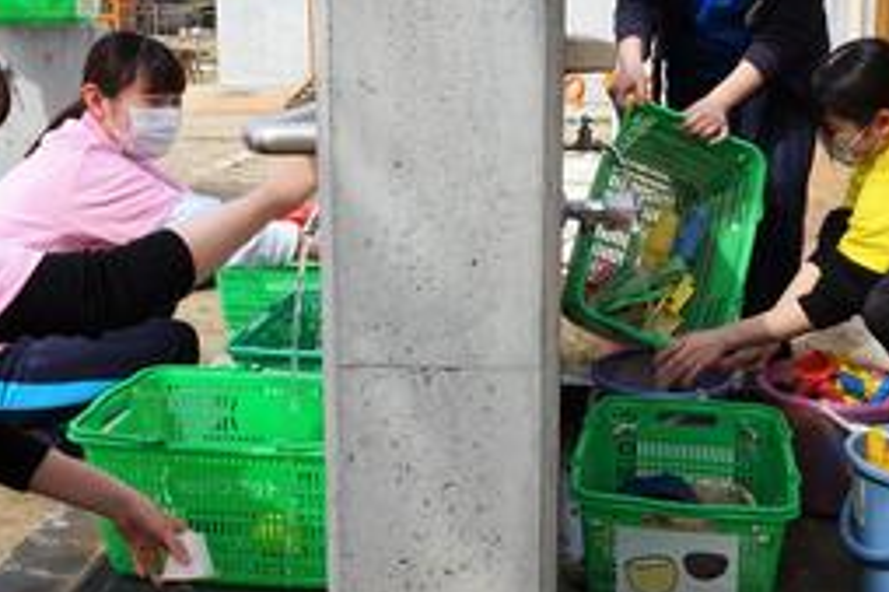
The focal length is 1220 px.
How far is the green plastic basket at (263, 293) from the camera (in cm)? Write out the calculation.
Edge pixels: (220, 316), (318, 265)
True size ≈ 38.1 cm
Size in the image = √((318 - 220)² + (316 - 265)²) = 110 px
Depth = focal length · true size / size in the image = 1220 · 38.1 / 110 = 422.6 cm
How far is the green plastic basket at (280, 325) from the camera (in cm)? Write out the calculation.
Edge pixels: (227, 346), (322, 345)
True size ≈ 27.9 cm
Size in the image = √((322 - 227)² + (346 - 345)²) = 95 px
Depth = focal length · true size / size in the image = 1220 · 27.9 / 95 = 358.3 cm
